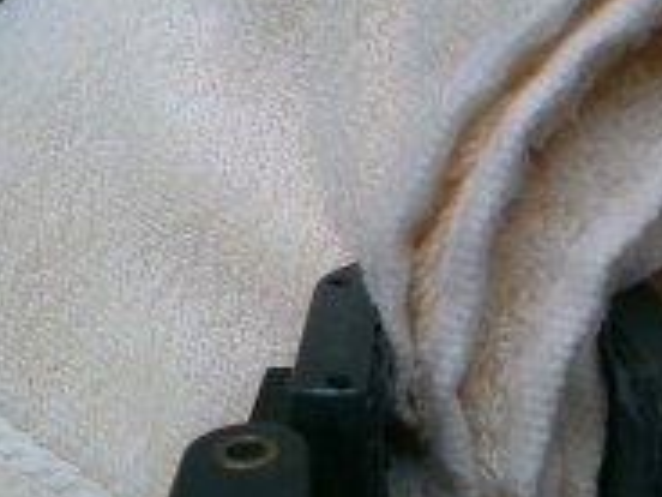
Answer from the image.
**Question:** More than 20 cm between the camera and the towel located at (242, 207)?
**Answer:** No

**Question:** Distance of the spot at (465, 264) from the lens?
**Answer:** About 7.6 cm

